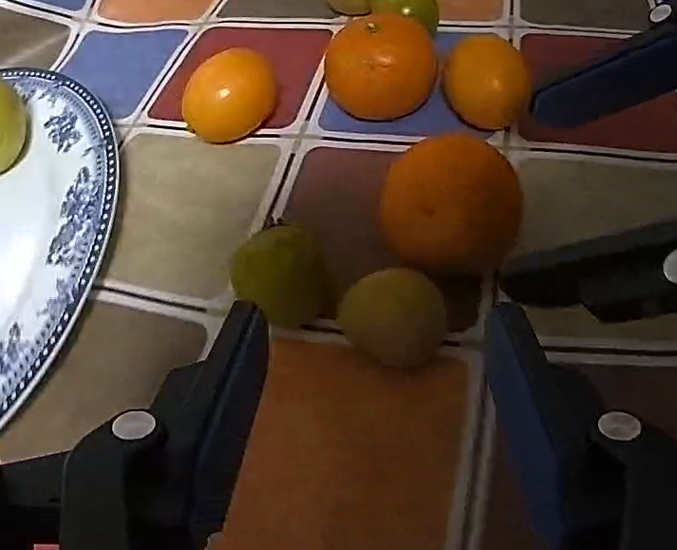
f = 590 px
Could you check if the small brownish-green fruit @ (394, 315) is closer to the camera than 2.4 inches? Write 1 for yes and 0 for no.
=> 0
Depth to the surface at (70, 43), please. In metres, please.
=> It's 0.278 metres away.
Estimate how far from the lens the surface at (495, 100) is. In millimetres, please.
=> The surface at (495, 100) sits about 189 millimetres away.
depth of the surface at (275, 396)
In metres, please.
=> 0.160 metres from the camera.
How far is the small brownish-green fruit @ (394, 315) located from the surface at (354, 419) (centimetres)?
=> ~3.0 centimetres
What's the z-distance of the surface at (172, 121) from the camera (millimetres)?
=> Somewhere near 229 millimetres.
